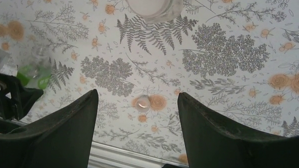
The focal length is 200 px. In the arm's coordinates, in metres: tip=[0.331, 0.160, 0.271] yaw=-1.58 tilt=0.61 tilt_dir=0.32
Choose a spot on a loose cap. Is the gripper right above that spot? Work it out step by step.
Loose cap: at (142, 102)
Going straight down, the gripper lands at: (167, 42)
Error right in the image ≈ -0.049 m
Error up in the image ≈ -0.132 m
Image right, in the arm's axes = (cos(yaw), sin(yaw)) = (cos(-1.58), sin(-1.58)) = (-0.009, -1.000)
Image up, in the arm's axes = (-sin(yaw), cos(yaw)) = (1.000, -0.009)
Move = error right × image right + error up × image up = -0.049 × (-0.009, -1.000) + (-0.132) × (1.000, -0.009) = (-0.132, 0.050) m
New position = tip + move = (0.331, 0.160) + (-0.132, 0.050) = (0.199, 0.210) m
Distance to move = √((-0.132)² + 0.050²) = 0.141 m
Lined up (within 0.02 m)? 0.141 ≥ 0.02, so no
